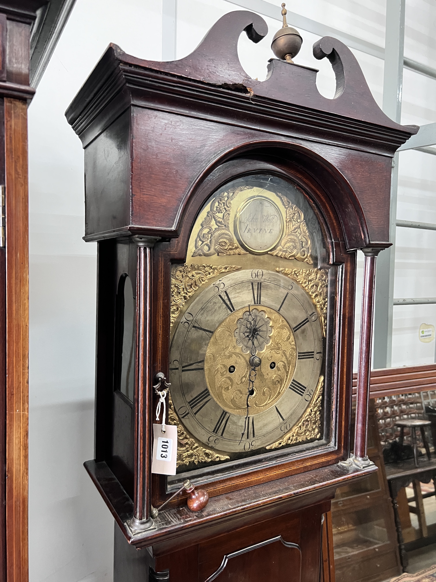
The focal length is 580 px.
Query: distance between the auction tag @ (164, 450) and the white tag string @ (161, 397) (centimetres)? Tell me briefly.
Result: roughly 7.4cm
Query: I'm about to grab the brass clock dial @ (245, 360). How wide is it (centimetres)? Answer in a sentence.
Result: It's about 28.0cm across.
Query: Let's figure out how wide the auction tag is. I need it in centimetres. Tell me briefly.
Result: Close to 3.3cm.
